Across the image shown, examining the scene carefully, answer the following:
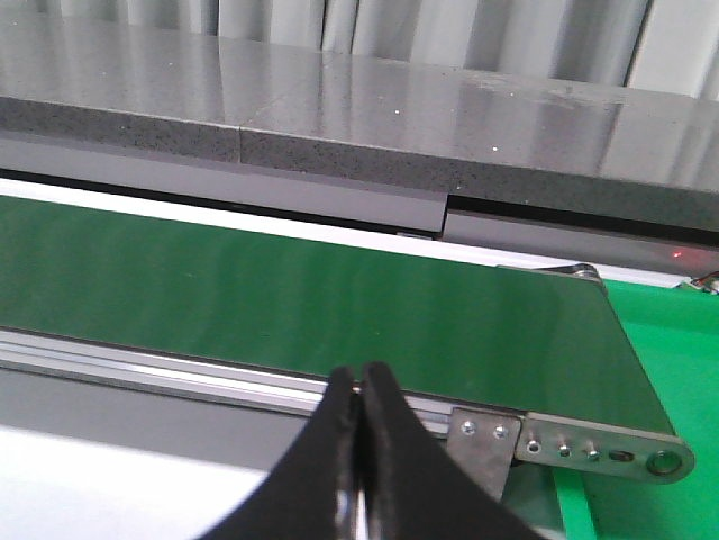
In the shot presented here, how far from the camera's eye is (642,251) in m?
0.578

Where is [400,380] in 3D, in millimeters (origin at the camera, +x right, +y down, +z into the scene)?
(23, 64, 285)

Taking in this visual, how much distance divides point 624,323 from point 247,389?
1.130 ft

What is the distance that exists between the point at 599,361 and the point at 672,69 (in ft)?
3.084

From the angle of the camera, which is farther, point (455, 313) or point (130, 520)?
point (455, 313)

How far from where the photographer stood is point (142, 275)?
35.1 cm

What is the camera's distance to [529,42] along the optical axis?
1.045 metres

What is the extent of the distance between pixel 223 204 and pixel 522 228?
1.073 feet

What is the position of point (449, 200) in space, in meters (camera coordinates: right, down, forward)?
(0.100, -0.060, 0.587)

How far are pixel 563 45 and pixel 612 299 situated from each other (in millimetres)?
716

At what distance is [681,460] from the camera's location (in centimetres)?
26.8

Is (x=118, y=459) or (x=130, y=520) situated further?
(x=118, y=459)

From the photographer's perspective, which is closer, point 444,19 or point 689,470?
point 689,470

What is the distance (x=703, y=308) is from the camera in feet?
1.548

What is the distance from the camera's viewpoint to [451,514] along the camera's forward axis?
2.54 inches

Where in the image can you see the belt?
(282, 297)

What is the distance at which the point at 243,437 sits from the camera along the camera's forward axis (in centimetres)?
33.2

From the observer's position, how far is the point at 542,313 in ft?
1.169
